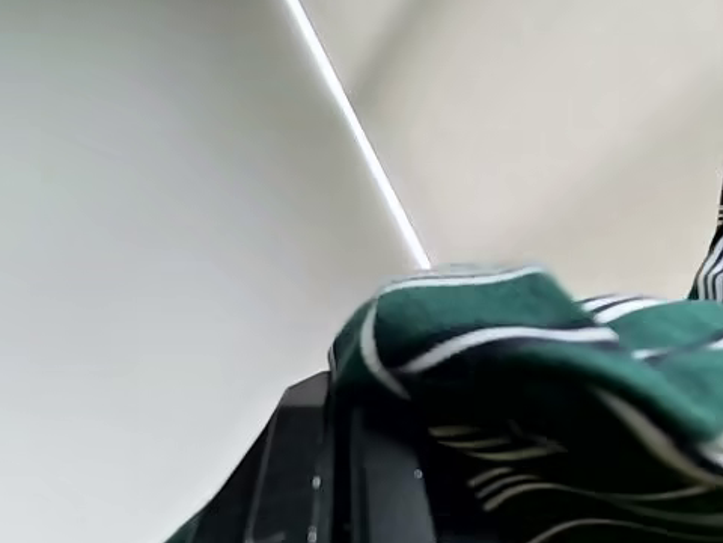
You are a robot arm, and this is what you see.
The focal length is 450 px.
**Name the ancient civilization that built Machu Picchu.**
The Inca civilization built Machu Picchu, though it dates from the 15th century rather than ancient times.

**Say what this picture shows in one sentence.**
A dark gripper is at a piece of green fabric with white and black stripes, in front of plain pale surfaces.

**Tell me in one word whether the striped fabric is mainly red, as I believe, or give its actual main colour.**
Green

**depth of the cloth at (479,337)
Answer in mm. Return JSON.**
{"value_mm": 66}

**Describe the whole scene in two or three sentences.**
Folded green fabric with white and dark stripes fills the lower right, next to the black jaws of a gripper. Behind it are smooth grey and beige surfaces, with a bright white line running diagonally between them. The view is slightly blurry and little else can be seen.

